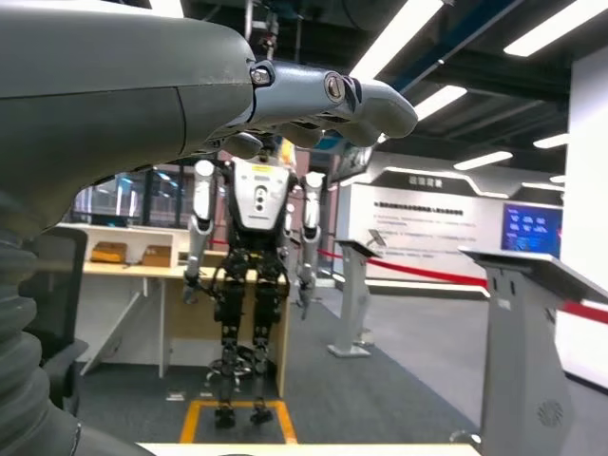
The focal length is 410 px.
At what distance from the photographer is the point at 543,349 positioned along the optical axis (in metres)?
1.28

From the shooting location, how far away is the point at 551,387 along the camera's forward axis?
4.197 ft

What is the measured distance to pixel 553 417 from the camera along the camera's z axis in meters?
1.28

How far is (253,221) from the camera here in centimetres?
201.0

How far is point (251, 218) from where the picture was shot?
6.593 ft

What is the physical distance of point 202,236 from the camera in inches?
79.10

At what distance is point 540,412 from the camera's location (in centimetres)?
128.1
